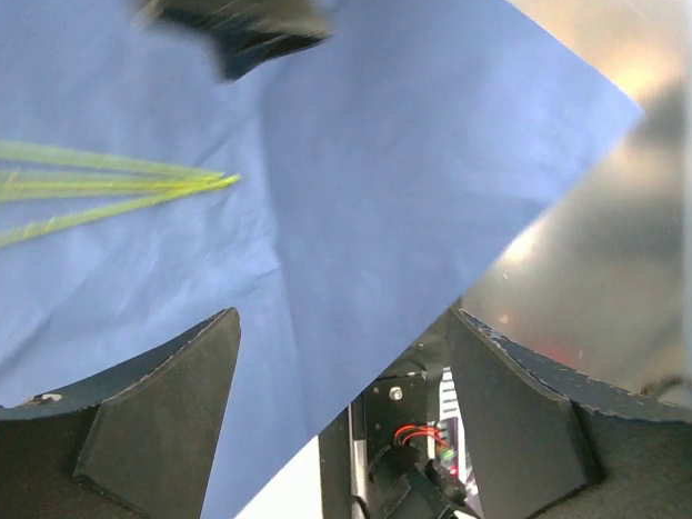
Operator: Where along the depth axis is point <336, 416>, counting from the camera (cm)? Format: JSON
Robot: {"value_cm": 44.4}
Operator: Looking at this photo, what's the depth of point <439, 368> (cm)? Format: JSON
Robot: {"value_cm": 47.0}
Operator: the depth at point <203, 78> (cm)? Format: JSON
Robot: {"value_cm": 41.7}
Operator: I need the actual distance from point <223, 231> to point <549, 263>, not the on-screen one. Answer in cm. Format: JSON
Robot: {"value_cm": 36.9}
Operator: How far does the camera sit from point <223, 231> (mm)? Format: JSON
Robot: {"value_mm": 420}
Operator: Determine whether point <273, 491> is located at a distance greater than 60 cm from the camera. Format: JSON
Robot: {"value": false}
